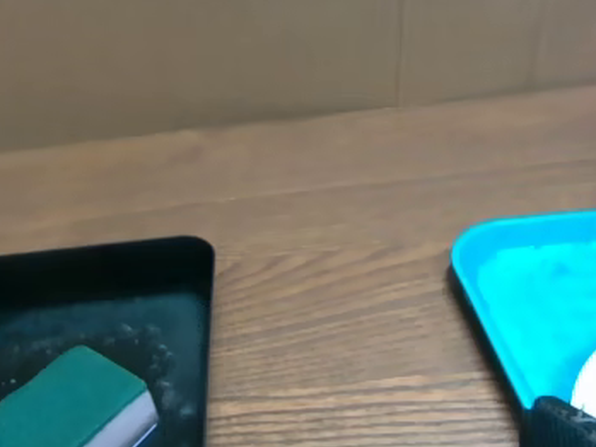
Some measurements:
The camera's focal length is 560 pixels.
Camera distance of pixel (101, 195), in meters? 0.487 meters
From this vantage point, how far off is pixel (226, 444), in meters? 0.267 meters
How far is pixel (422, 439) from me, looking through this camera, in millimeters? 265 millimeters
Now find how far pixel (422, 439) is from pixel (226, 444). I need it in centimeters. 9.4 centimeters
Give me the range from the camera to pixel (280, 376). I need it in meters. 0.302 meters
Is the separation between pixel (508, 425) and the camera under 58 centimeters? yes
